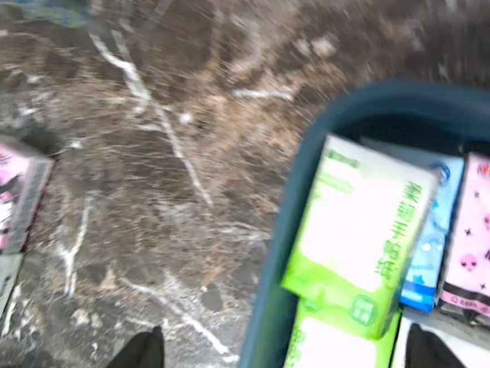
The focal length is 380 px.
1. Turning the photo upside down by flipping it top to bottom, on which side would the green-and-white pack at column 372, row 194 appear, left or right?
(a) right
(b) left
a
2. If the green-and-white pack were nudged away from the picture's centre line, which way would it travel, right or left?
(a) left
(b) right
b
